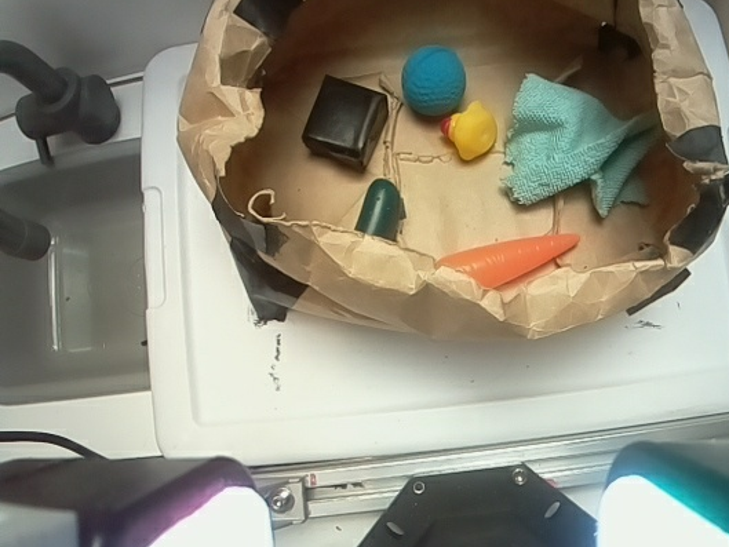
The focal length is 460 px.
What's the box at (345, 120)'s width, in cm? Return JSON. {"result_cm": 4.6}
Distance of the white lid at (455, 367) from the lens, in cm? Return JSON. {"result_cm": 29.5}
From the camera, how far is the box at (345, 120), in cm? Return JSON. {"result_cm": 28.1}
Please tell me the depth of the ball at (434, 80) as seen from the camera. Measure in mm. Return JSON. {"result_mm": 272}
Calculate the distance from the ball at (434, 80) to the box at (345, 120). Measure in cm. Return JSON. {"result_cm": 6.0}
